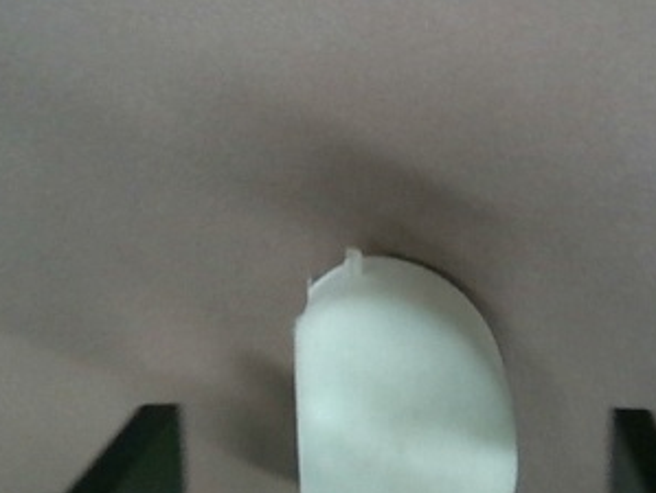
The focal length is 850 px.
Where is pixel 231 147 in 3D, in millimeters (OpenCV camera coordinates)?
(-20, -21, 181)

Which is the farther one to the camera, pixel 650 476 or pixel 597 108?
pixel 597 108

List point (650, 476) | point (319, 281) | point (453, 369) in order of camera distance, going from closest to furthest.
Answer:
1. point (650, 476)
2. point (453, 369)
3. point (319, 281)

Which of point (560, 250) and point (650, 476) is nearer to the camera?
point (650, 476)

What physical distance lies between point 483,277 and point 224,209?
0.058 m

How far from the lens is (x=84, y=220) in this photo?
0.619 ft

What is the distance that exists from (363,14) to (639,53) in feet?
0.192

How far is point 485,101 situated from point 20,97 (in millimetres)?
96

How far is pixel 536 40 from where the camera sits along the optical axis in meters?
0.169

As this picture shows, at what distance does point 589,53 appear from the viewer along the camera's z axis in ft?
0.556

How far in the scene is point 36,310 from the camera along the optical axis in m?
0.195

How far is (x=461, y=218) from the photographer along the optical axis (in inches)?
7.16

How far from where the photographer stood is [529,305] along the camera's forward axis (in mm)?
187

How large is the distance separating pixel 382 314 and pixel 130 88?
0.070 m

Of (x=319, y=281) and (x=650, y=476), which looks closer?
(x=650, y=476)

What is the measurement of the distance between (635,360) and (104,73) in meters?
0.131

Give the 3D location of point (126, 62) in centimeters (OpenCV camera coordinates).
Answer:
(-4.1, -3.8, 17.8)

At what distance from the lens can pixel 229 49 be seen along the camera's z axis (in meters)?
0.175

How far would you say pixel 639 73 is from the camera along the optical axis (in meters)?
0.170

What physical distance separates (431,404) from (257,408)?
0.163 ft

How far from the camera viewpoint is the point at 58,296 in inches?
7.64

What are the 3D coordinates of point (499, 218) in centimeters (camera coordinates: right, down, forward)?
(3.7, -0.6, 18.1)

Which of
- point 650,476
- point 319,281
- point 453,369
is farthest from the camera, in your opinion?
point 319,281
